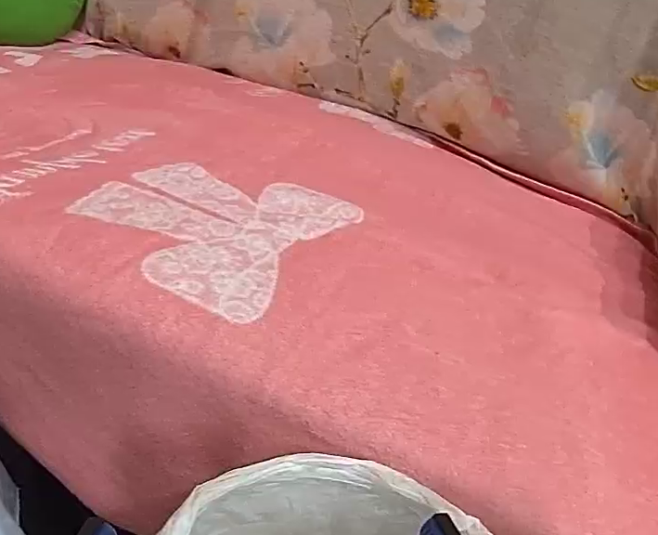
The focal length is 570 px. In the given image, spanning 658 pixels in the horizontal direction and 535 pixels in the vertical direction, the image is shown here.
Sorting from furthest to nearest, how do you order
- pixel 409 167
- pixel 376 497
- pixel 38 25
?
pixel 38 25, pixel 409 167, pixel 376 497

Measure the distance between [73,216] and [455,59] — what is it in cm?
65.3

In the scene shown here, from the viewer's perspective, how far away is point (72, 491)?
46.7 cm

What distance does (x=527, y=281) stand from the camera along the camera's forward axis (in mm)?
602

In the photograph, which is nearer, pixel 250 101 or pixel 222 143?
pixel 222 143

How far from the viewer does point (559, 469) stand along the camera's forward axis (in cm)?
37.5

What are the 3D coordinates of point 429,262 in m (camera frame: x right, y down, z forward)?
(0.102, -0.007, 0.576)

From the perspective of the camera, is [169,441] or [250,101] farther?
[250,101]

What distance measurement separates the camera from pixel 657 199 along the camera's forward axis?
0.811 metres

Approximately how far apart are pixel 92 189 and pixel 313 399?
30.6 cm

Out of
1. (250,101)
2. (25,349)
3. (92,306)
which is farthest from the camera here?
(250,101)

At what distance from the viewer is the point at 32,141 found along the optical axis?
0.584 metres

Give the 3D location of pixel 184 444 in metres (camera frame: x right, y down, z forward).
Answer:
(-0.107, 0.130, 0.400)

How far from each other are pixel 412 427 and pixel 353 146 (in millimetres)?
513

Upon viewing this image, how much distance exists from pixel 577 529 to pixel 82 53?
42.58 inches

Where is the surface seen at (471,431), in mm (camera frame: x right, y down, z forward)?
(103, 112, 384)

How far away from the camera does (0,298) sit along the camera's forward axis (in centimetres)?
43.0

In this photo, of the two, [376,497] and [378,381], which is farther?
[378,381]

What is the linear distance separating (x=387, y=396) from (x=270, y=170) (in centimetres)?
35.0

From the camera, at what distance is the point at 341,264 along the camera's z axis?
0.524 m

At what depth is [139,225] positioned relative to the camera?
48.0cm

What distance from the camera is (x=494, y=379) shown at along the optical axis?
1.454ft

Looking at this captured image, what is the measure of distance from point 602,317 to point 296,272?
0.350m
